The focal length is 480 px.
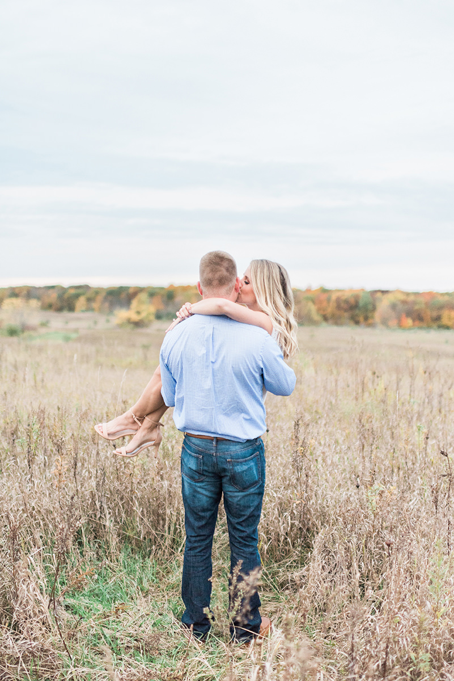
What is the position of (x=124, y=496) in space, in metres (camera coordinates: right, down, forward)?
(-0.79, 1.21, 3.74)

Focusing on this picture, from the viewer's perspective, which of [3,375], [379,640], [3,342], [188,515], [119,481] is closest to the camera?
[379,640]

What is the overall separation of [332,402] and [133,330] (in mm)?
26741

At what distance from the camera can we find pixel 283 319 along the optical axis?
9.02 feet

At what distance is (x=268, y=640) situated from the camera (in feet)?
7.33

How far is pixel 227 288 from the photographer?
8.51 ft

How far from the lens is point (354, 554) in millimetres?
2939

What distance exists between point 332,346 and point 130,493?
13595 mm

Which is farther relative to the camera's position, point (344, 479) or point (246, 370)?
point (344, 479)

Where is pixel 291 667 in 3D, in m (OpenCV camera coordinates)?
(0.26, 1.32, 1.95)

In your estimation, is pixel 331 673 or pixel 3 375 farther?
pixel 3 375

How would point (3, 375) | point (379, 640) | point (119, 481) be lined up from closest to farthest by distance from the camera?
point (379, 640) < point (119, 481) < point (3, 375)

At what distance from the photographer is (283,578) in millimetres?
3266

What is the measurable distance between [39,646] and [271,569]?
1584 millimetres

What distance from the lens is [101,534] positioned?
363 centimetres

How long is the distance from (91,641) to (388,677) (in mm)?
1623

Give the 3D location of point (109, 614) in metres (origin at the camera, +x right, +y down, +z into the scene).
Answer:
(-0.70, 1.63, 2.89)

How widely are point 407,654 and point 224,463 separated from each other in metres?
1.21

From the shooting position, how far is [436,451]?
468 cm

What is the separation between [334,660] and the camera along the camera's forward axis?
2416mm

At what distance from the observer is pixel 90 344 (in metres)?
20.2

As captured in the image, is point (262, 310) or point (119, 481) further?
point (119, 481)

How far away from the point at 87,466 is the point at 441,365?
819 centimetres
